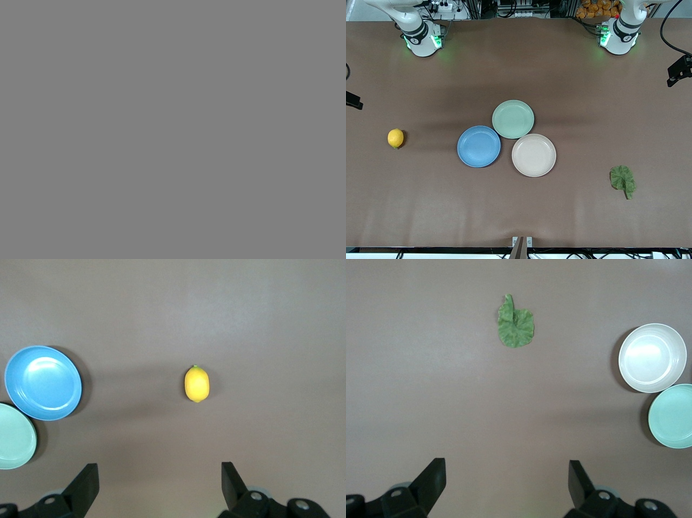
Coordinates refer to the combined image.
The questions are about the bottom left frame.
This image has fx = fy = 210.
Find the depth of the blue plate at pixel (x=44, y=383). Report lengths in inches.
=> About 21.6 in
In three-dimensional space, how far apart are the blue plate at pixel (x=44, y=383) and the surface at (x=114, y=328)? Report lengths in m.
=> About 0.241 m
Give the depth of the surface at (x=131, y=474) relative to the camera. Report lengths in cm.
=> About 61.0 cm
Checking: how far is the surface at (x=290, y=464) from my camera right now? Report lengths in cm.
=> About 59.1 cm
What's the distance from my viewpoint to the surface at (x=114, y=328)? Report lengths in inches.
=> About 20.6 in
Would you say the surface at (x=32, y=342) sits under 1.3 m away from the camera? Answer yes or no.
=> Yes
